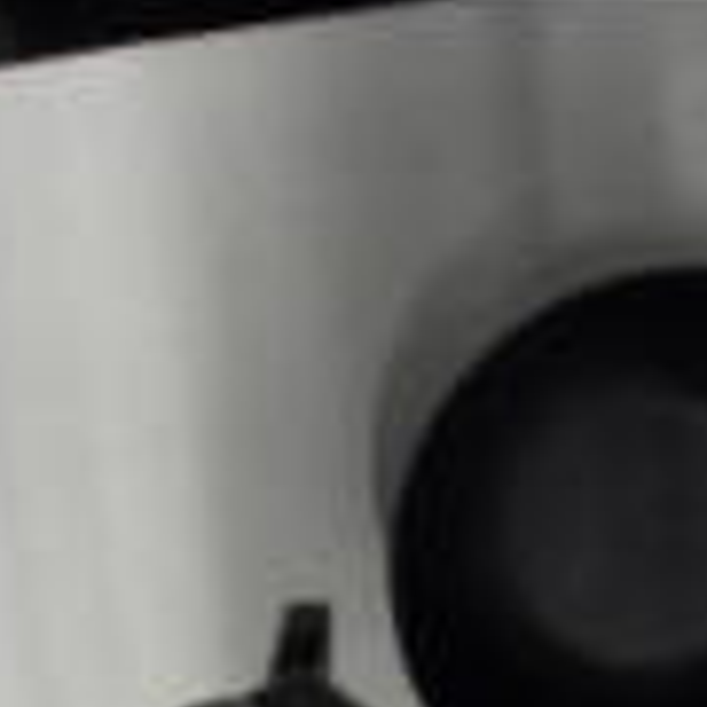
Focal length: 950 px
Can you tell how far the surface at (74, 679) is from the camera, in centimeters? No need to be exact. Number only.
33
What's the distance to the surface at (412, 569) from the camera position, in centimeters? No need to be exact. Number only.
28
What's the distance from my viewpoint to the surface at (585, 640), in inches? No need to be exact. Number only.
13
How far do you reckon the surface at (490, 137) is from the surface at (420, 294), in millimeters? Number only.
58
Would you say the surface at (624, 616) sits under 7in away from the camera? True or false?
False.
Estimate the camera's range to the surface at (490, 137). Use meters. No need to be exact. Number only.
0.33
